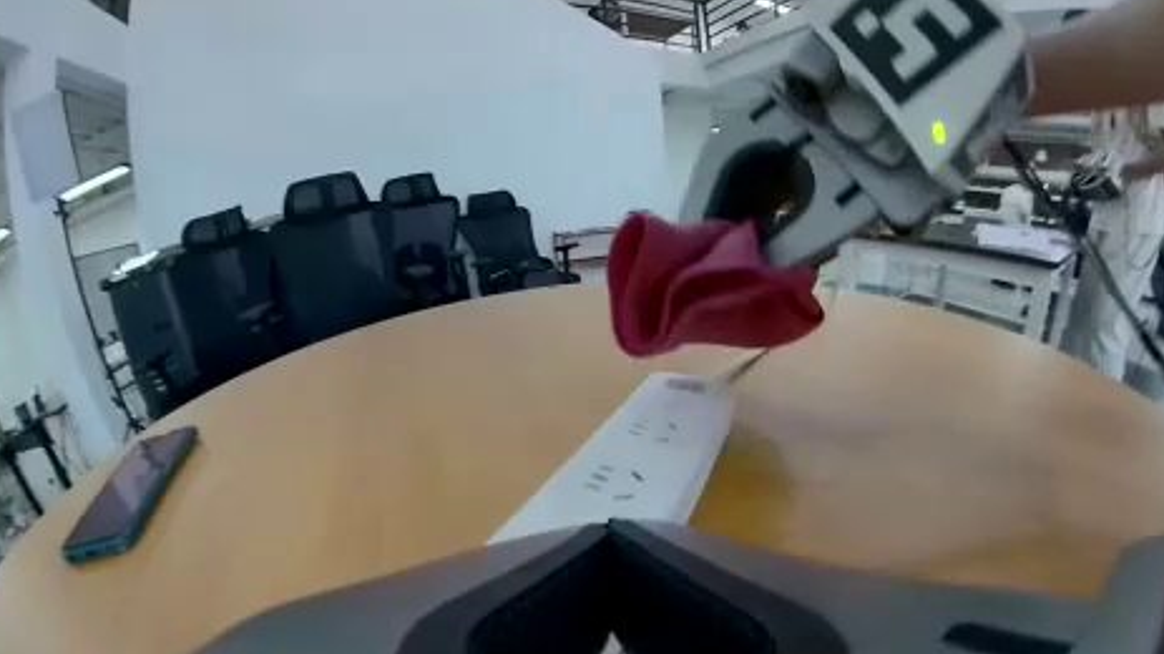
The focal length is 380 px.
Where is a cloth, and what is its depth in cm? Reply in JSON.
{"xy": [700, 282], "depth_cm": 17.4}
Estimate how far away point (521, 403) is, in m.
0.303
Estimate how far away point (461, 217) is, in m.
2.428
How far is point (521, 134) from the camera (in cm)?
263.7
